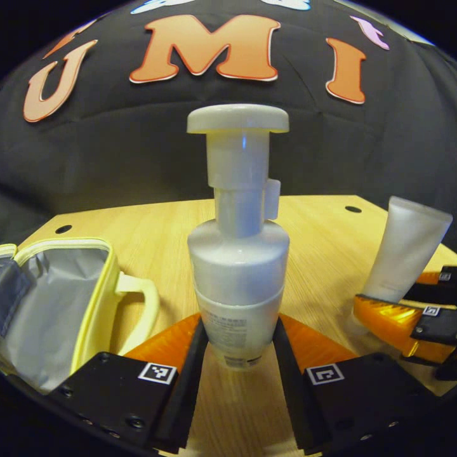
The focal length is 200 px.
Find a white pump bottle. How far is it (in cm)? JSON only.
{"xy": [238, 254], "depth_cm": 8.1}
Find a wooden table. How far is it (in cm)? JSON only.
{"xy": [324, 241], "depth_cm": 40.1}
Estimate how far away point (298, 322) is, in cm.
12.7
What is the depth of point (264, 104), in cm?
43.6
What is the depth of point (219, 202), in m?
0.08
